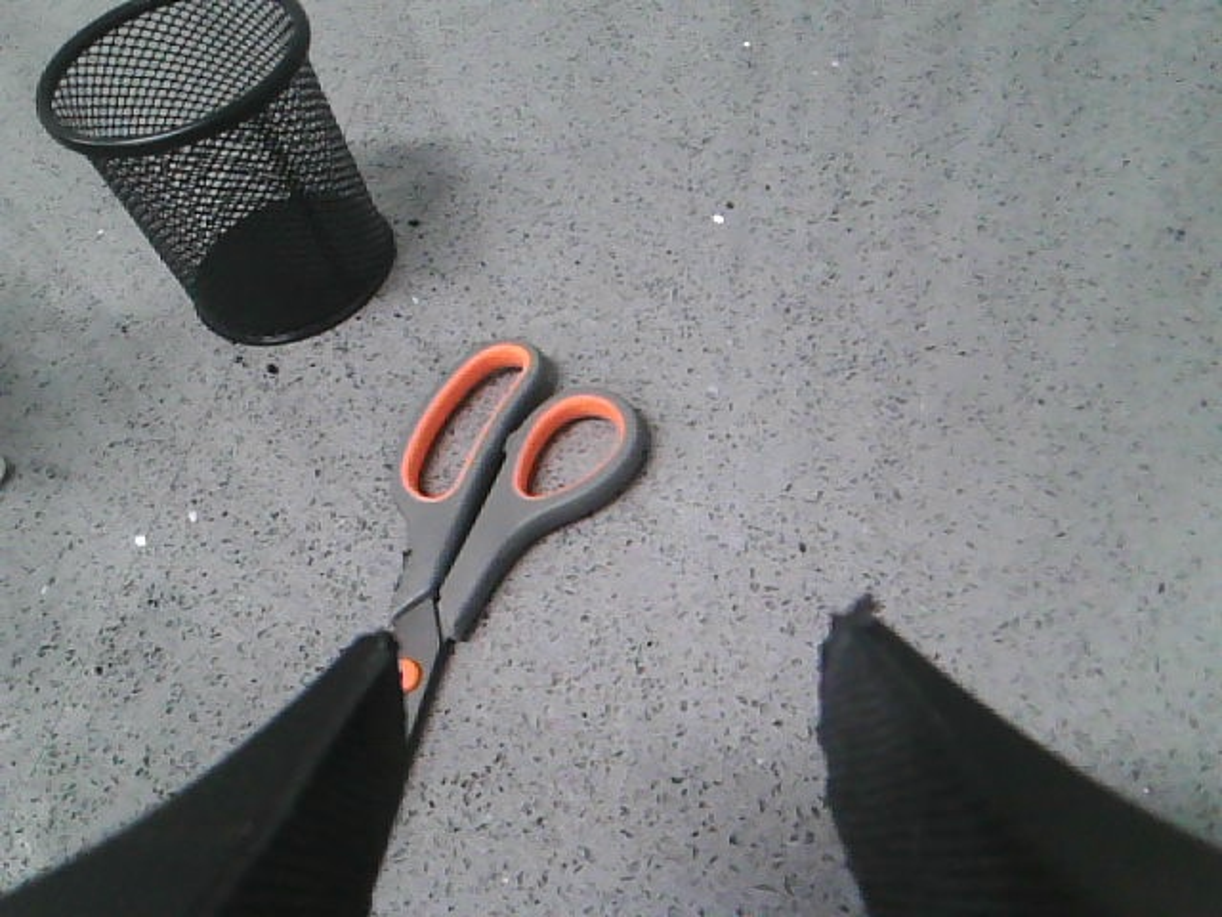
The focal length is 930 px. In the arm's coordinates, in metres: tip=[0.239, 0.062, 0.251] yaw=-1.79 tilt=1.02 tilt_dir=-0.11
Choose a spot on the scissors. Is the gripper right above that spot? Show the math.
Scissors: pixel (468, 530)
Spot straight below the gripper: (733, 912)
Gap right in the image ≈ -0.070 m
Gap up in the image ≈ 0.108 m
Image right, in the arm's axes = (cos(yaw), sin(yaw)) = (cos(-1.79), sin(-1.79)) = (-0.217, -0.976)
Image up, in the arm's axes = (-sin(yaw), cos(yaw)) = (0.976, -0.217)
Move = gap right * image right + gap up * image up = -0.070 * (-0.217, -0.976) + 0.108 * (0.976, -0.217) = (0.121, 0.045) m
Goal = tip + move = (0.239, 0.062) + (0.121, 0.045) = (0.360, 0.107) m
Distance to move = sqrt(0.121^2 + 0.045^2) = 0.129 m
Lined up (within 0.02 m)? 0.129 >= 0.02, so no
